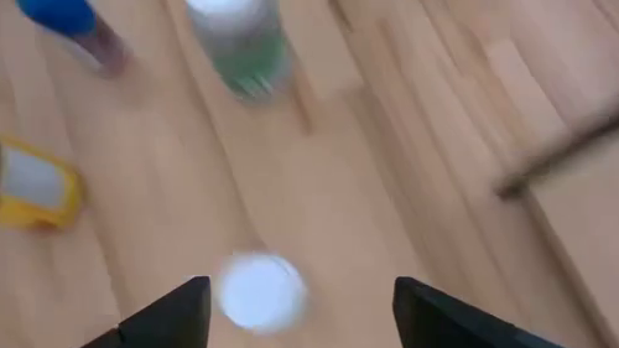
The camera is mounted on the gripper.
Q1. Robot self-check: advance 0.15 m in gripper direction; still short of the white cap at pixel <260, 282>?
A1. no

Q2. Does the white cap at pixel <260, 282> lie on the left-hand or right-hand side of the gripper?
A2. left

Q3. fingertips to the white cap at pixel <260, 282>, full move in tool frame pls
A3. left 0.016 m, then down 0.061 m, then forward 0.114 m

